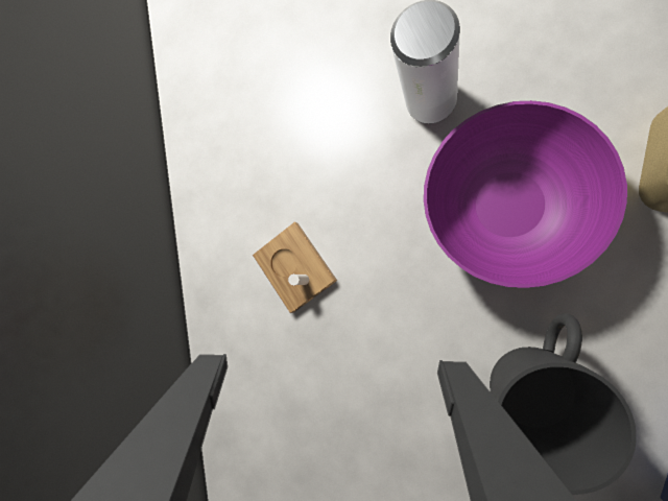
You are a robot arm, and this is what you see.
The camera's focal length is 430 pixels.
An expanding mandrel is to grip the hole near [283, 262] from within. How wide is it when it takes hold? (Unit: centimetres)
~3 centimeters

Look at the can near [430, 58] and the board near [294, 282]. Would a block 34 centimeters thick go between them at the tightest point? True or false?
false

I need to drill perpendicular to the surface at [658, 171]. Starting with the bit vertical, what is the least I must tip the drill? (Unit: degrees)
~90°

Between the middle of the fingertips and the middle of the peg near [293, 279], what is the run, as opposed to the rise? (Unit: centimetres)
~12 centimeters

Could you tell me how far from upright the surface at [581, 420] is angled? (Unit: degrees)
~4°

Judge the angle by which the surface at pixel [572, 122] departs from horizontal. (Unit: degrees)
~79°

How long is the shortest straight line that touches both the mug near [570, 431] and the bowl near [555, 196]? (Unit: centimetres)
~3 centimeters

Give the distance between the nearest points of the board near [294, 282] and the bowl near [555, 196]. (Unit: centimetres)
~12 centimeters

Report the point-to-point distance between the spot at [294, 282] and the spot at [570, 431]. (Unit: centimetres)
~28 centimeters

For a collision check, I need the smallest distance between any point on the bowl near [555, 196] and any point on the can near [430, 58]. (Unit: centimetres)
~3 centimeters

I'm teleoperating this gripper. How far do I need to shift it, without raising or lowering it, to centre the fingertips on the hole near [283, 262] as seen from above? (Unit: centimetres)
~15 centimeters

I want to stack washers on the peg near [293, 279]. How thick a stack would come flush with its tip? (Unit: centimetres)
~3 centimeters

